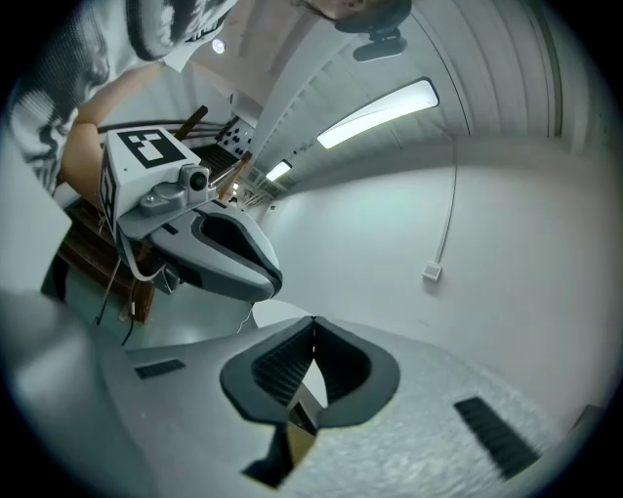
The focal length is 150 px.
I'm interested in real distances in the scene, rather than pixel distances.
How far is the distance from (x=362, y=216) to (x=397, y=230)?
442 mm

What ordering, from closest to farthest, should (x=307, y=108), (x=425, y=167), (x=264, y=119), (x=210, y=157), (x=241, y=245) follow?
1. (x=241, y=245)
2. (x=425, y=167)
3. (x=307, y=108)
4. (x=264, y=119)
5. (x=210, y=157)

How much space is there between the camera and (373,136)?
4.704ft

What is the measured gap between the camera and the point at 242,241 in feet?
0.39

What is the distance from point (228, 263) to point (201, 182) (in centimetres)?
8.6

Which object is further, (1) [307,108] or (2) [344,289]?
(1) [307,108]

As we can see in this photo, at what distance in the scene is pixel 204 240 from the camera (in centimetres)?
9.2

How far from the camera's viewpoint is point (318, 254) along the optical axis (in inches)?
65.23

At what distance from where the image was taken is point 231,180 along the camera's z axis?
2866 mm

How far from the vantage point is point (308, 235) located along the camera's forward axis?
6.688ft

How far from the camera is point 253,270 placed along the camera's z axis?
98 mm

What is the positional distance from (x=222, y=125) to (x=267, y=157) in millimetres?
3381

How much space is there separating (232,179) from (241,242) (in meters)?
3.58

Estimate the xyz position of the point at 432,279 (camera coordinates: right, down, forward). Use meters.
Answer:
(0.684, 0.178, 0.690)

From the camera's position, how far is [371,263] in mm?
1085

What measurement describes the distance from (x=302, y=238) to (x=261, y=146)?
87.94 inches

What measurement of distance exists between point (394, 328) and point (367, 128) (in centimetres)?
155.4

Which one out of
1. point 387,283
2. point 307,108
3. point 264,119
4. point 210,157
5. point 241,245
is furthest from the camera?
point 210,157

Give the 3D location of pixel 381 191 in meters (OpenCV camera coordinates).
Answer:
(0.705, -0.576, 1.345)

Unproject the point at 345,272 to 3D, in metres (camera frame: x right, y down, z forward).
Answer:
(0.290, 0.207, 1.242)

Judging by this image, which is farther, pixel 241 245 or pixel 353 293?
pixel 353 293

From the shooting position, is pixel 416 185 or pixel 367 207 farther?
pixel 367 207

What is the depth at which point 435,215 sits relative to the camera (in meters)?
0.83
